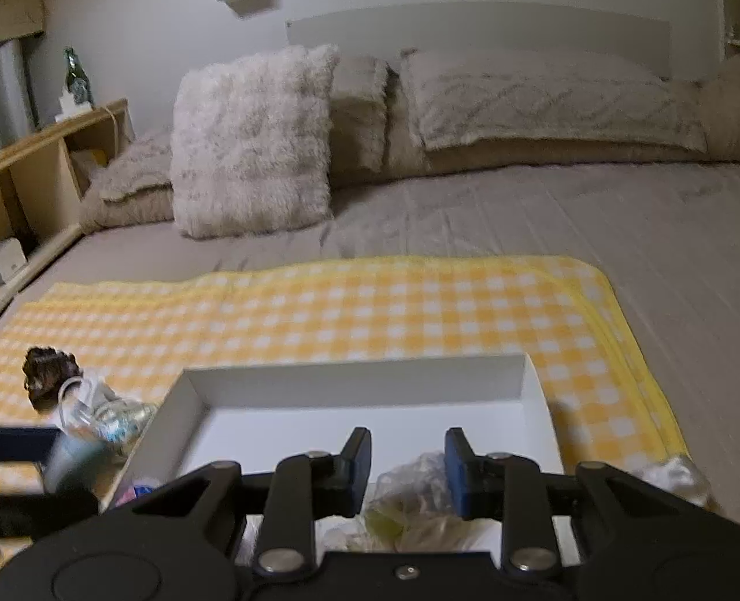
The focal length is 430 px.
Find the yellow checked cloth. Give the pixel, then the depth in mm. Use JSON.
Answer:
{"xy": [343, 310], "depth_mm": 504}

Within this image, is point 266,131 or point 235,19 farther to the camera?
point 235,19

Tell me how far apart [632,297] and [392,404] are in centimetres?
30.8

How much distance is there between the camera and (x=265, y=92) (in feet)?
2.322

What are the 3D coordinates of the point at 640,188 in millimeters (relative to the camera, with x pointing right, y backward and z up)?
(510, -688, 226)

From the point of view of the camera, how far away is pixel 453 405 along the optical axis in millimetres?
352

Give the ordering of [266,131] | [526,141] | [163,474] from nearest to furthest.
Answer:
[163,474] → [266,131] → [526,141]

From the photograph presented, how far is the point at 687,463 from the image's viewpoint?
22.1cm

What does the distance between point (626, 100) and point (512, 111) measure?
11.13 inches

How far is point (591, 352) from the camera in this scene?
1.240 ft

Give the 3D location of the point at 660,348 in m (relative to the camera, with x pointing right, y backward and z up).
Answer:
(0.289, -0.358, -0.044)

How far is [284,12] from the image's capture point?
990 millimetres

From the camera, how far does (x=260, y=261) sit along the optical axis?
66.4cm

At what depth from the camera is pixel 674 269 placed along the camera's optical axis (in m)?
0.463

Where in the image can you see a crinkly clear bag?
(414,500)

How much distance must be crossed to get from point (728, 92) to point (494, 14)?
691mm

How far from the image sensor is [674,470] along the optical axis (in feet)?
0.725

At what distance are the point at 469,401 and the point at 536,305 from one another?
0.166 m

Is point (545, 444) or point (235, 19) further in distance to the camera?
point (235, 19)

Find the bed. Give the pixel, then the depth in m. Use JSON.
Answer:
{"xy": [719, 252], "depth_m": 0.474}
